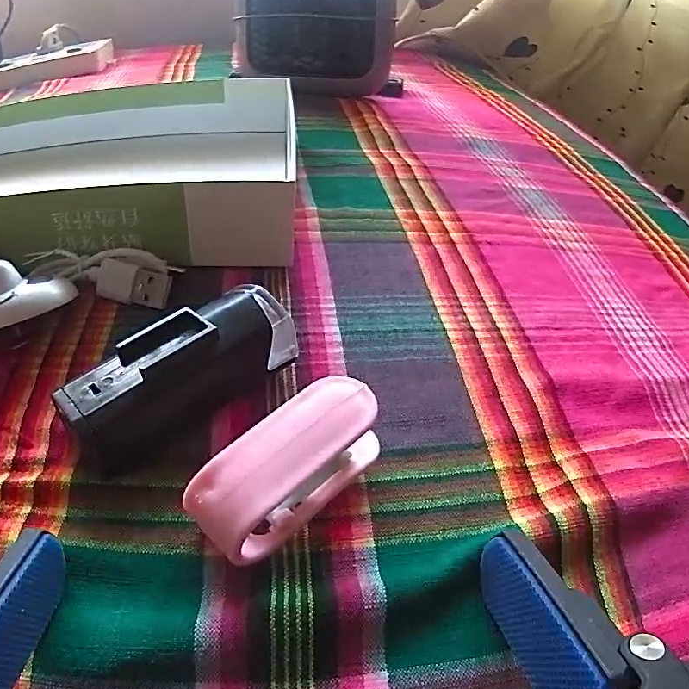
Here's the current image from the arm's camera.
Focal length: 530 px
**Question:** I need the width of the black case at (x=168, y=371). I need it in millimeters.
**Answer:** 28 millimeters

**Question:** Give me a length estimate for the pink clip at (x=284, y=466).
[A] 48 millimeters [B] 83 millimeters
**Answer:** [A]

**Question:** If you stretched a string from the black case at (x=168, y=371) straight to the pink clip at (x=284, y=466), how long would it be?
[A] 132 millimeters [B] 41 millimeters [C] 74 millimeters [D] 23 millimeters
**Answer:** [B]

